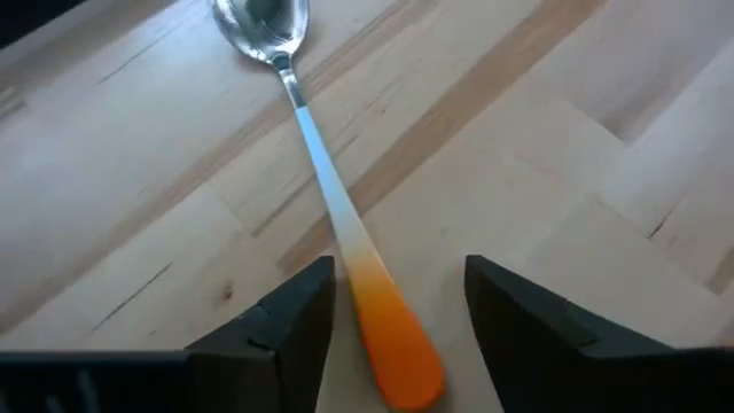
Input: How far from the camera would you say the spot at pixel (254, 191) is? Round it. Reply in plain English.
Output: Depth: 10 centimeters.
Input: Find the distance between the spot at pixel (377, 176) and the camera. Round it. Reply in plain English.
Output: It's 10 centimeters away.
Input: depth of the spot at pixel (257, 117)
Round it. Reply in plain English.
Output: It's roughly 11 centimeters from the lens.
